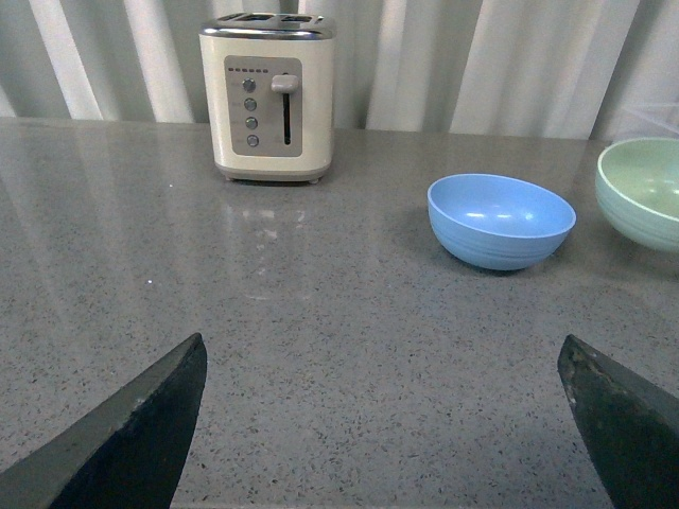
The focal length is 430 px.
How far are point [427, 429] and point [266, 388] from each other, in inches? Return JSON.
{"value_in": 4.0}

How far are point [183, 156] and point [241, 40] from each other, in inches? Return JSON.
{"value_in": 9.5}

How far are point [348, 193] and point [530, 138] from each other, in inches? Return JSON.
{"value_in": 17.5}

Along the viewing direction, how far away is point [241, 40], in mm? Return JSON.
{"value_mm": 442}

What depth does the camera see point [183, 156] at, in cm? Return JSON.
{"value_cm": 63.0}

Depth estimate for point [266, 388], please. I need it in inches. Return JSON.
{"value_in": 10.7}

